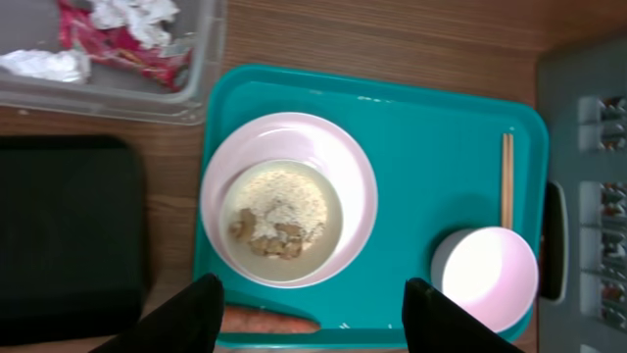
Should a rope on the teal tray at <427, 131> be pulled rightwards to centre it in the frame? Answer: no
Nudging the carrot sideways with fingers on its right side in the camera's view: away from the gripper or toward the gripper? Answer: away from the gripper
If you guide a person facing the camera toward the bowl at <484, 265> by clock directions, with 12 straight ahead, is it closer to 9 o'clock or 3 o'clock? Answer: 9 o'clock
